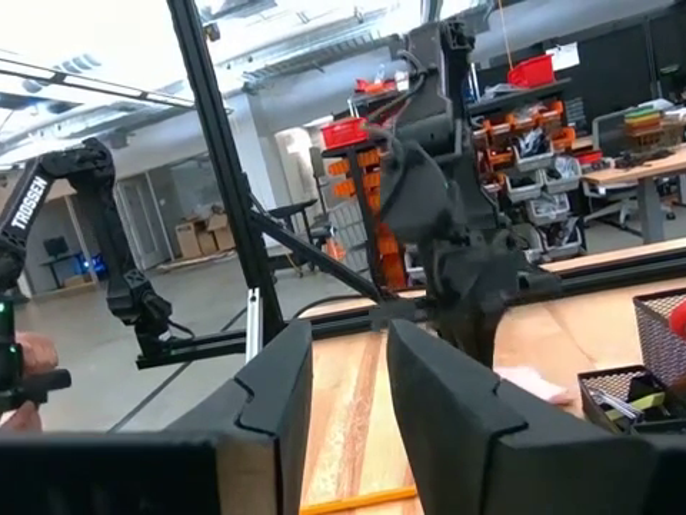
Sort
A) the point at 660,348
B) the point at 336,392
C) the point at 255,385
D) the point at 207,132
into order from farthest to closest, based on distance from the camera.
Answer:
the point at 207,132 > the point at 336,392 > the point at 660,348 > the point at 255,385

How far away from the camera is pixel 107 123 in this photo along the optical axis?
469.3 centimetres

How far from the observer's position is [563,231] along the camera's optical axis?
223.1 centimetres

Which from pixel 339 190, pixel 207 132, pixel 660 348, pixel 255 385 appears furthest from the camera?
pixel 339 190

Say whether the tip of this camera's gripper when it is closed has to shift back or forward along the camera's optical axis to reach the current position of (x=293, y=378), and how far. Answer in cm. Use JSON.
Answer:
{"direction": "back", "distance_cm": 3.6}

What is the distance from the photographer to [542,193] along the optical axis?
215.9cm

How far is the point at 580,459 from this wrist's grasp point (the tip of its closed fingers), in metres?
0.069

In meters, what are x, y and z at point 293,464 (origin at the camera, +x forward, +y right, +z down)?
(0.074, -0.008, 0.034)

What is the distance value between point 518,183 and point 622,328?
1.797 metres

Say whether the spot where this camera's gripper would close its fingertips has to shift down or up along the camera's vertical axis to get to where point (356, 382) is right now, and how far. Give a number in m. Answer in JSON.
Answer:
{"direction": "down", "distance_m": 0.141}

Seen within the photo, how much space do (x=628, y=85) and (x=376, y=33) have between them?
2.296 metres

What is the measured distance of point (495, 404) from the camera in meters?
0.067

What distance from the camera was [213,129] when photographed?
2.327 feet

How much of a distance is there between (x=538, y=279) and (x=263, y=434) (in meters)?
0.459

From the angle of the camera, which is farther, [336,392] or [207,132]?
[207,132]

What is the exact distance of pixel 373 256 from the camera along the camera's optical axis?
269.4 cm

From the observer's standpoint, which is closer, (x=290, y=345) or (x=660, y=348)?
(x=290, y=345)

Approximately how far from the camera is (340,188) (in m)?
2.770

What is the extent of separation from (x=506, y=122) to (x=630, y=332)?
1841 millimetres

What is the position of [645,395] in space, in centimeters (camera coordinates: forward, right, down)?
(38.7, 24.0, 11.0)

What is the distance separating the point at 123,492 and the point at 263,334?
2.407ft

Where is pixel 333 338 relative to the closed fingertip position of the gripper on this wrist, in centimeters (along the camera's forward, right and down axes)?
(66.0, -1.8, 11.5)

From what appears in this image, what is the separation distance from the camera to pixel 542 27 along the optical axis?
432.9cm

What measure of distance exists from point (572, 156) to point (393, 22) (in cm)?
318.0

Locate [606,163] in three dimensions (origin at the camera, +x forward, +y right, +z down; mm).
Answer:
(2424, 1314, -469)

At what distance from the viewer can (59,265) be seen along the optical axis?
4.568 metres

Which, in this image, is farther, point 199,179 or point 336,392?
point 199,179
